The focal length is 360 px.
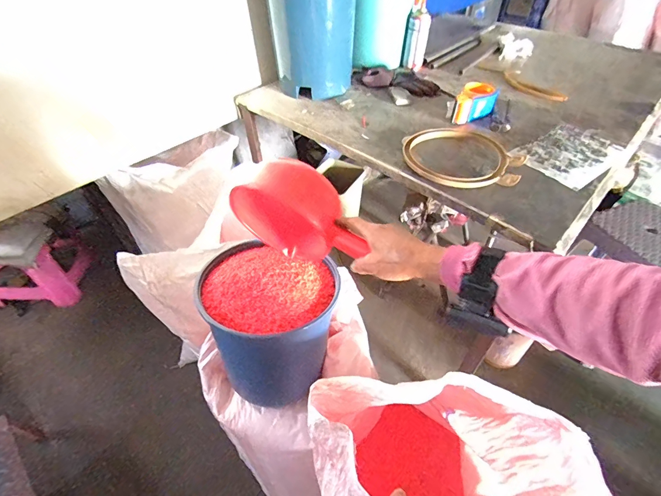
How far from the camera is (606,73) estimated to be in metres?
1.15

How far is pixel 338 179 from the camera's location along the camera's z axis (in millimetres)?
1755

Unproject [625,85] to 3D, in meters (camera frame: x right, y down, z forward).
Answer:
(0.875, -0.484, 1.081)

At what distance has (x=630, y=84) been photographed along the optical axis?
3.527ft

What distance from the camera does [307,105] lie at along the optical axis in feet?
3.43

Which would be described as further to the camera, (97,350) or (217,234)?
(97,350)

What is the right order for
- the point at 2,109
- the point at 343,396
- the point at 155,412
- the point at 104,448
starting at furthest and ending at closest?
the point at 155,412
the point at 104,448
the point at 2,109
the point at 343,396

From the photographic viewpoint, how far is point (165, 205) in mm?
1050

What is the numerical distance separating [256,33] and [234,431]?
1.05m

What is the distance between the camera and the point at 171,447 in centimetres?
125.0

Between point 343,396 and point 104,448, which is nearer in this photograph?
point 343,396

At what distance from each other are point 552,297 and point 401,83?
0.94 metres

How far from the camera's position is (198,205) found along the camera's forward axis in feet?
3.50

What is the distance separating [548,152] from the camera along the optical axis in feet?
2.77

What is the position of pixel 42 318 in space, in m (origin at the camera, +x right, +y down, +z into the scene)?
(-1.207, 0.295, 1.524)

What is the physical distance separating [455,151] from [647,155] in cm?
167.9

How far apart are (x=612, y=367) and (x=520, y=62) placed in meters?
1.26

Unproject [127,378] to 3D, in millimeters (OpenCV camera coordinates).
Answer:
(-748, 479, 1339)

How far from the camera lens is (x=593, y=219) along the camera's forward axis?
1176 millimetres

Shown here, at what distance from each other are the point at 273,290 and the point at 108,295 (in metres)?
1.31

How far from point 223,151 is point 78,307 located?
1.02 meters

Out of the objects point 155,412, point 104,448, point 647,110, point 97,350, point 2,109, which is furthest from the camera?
point 97,350
